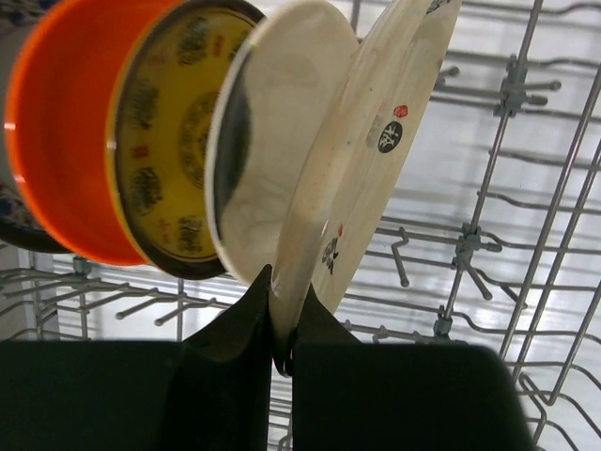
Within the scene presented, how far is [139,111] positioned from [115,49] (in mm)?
42

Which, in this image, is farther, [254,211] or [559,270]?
[559,270]

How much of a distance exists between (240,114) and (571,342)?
13.91 inches

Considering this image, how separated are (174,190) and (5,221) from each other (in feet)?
0.29

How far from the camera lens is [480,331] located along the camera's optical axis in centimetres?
29.5

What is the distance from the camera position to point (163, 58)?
0.16m

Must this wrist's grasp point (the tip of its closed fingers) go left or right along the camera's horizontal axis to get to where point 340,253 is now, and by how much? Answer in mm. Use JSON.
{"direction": "right", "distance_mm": 26}

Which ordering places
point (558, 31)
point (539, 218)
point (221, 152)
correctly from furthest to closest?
point (539, 218) > point (558, 31) > point (221, 152)

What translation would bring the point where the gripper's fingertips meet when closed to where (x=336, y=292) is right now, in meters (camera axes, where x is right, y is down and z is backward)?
(0.025, 0.017, -0.044)

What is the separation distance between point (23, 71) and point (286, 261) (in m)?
0.13

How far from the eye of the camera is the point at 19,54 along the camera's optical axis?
0.596 ft

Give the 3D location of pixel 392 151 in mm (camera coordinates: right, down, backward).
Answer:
(45, -38, -180)

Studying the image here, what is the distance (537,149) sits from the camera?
278mm

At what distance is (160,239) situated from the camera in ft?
0.62

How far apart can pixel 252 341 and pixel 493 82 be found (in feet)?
0.90

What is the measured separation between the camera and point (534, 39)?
253mm

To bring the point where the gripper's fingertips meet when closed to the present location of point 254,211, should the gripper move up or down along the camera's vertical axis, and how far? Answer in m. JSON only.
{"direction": "up", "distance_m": 0.025}

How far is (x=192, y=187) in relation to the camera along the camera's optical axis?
205 mm

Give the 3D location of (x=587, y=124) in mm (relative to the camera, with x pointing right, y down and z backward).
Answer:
(212, -77, -269)

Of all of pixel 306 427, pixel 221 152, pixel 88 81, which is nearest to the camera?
pixel 306 427

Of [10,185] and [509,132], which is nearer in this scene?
[10,185]

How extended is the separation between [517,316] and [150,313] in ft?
1.06

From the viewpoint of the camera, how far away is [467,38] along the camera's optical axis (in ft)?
0.84

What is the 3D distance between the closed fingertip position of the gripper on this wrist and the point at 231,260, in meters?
0.03

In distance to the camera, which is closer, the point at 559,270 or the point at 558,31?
the point at 558,31

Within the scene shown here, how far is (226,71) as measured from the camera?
20.3 centimetres

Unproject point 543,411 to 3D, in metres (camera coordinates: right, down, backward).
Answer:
(0.227, 0.170, -0.341)
